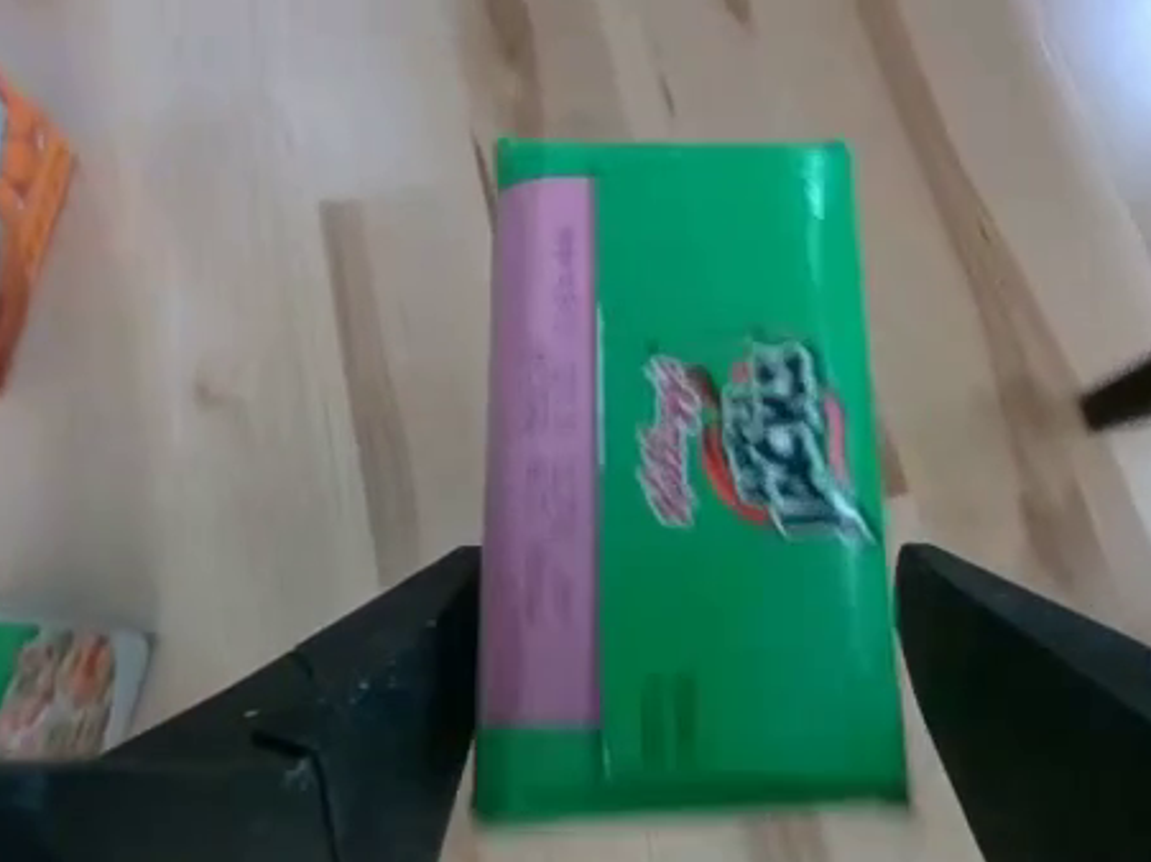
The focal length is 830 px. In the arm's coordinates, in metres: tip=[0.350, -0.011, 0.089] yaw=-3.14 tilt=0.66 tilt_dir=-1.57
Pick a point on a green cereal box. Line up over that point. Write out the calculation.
Green cereal box: pixel (692, 480)
Where the gripper would land: (718, 592)
Offset right in the image ~ -0.005 m
Offset up in the image ~ 0.006 m
Image right, in the arm's axes = (cos(yaw), sin(yaw)) = (cos(-3.14), sin(-3.14)) = (-1.000, -0.002)
Image up, in the arm's axes = (-sin(yaw), cos(yaw)) = (0.002, -1.000)
Move = offset right * image right + offset up * image up = -0.005 * (-1.000, -0.002) + 0.006 * (0.002, -1.000) = (0.005, -0.006) m
Target = tip + move = (0.350, -0.011) + (0.005, -0.006) = (0.355, -0.017) m
Length of the move = sqrt(0.005**2 + (-0.006)**2) = 0.008 m
Lined up to begin with (within 0.02 m)? 0.008 < 0.02, so yes
